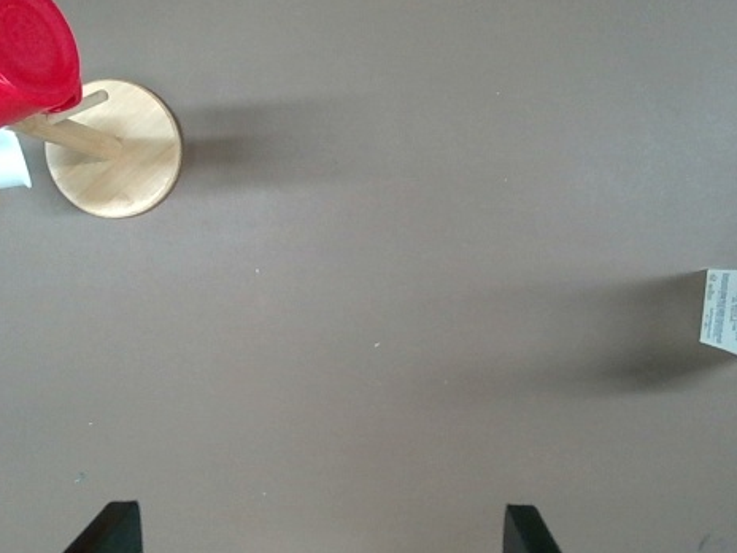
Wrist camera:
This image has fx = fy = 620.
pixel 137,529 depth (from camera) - 14.7 cm.
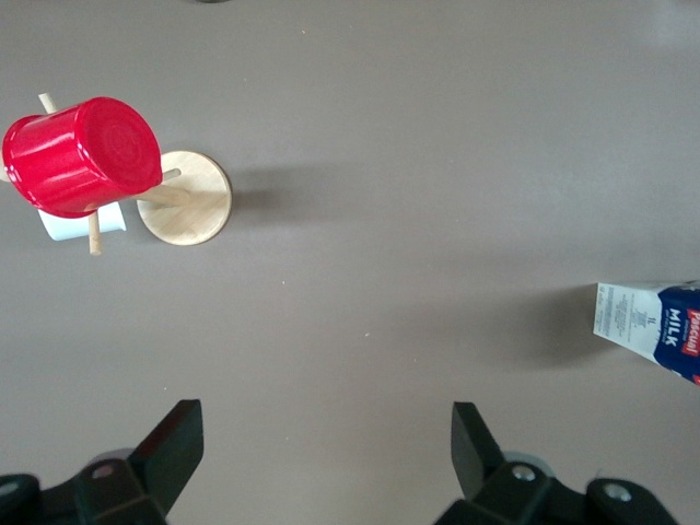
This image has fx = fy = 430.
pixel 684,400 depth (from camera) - 58.1 cm.
